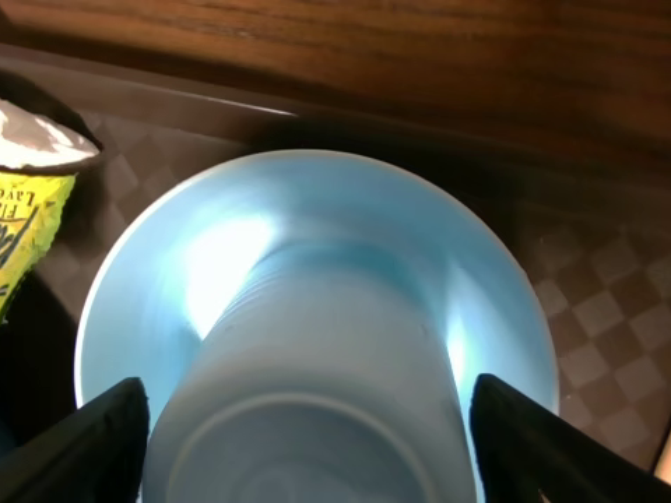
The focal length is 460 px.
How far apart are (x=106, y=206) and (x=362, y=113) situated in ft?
0.318

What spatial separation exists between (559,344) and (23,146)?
18.7cm

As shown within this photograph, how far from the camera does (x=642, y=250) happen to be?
151 millimetres

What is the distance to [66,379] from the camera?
166 mm

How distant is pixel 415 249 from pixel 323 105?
68 mm

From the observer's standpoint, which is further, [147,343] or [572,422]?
[572,422]

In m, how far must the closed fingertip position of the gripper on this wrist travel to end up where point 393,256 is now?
0.045

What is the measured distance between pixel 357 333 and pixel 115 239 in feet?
0.375

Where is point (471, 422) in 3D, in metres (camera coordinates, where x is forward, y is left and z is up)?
(0.098, -0.028, -0.036)

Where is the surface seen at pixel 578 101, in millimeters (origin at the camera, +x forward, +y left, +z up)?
(150, -77, 48)

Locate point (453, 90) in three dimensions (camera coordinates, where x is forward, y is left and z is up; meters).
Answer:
(0.152, -0.038, 0.053)

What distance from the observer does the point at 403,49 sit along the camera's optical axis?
15.1cm

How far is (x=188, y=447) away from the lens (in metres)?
0.070

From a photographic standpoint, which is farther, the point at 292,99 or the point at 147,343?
the point at 292,99

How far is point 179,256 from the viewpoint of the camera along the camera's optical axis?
0.377 feet

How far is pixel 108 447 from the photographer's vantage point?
76mm

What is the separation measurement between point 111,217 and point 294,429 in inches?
4.86

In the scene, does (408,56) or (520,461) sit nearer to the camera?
(520,461)

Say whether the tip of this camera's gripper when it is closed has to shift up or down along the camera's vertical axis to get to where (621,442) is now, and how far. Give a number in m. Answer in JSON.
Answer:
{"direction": "down", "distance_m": 0.029}

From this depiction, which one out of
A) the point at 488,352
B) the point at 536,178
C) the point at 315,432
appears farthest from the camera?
the point at 536,178

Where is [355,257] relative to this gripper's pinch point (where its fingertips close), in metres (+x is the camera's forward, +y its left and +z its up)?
(0.020, -0.013, 0.033)

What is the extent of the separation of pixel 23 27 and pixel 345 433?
0.593 ft

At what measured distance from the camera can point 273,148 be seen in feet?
0.502

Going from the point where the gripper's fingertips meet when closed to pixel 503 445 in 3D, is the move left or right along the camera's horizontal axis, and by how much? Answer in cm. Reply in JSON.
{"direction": "right", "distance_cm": 3.7}

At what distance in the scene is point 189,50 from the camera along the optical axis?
154 mm

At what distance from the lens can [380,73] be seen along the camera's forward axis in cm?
15.2

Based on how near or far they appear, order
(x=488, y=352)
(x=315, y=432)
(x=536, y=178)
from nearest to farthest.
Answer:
(x=315, y=432) → (x=488, y=352) → (x=536, y=178)
